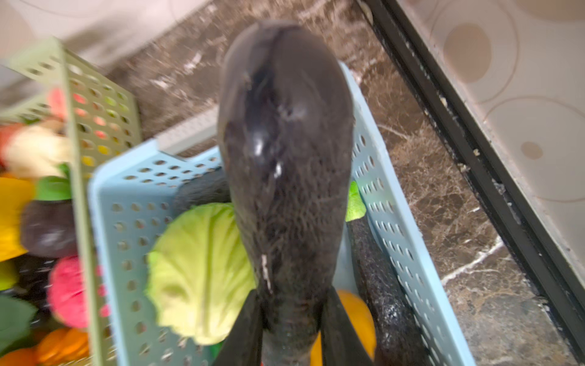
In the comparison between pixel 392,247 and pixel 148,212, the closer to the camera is pixel 392,247.
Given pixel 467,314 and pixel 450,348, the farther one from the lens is pixel 467,314.
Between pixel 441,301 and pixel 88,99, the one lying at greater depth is pixel 88,99.
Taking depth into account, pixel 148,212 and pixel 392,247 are 213 millimeters apart.
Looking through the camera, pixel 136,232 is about 172 millimeters away.
